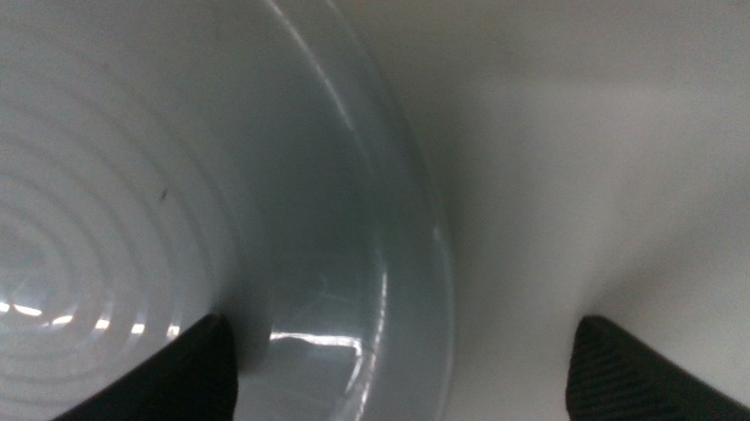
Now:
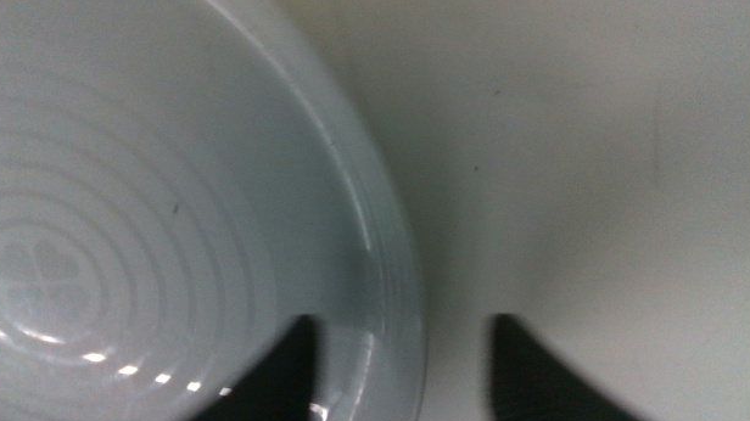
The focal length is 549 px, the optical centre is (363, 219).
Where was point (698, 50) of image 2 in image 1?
out of view
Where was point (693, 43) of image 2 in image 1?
out of view
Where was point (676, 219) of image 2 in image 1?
out of view
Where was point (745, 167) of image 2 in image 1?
out of view
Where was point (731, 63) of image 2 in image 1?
out of view
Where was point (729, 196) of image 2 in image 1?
out of view
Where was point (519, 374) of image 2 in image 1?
on the gripper
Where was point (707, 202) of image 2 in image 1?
out of view
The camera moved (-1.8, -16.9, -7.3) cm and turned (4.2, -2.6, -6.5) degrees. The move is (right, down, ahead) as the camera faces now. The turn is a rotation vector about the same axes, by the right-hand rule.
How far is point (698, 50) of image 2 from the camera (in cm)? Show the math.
Match in image 1: out of view, so can't triangulate
Depth ≈ 10.2 cm
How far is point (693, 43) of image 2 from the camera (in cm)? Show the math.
Match in image 1: out of view, so can't triangulate
Depth ≈ 10.2 cm
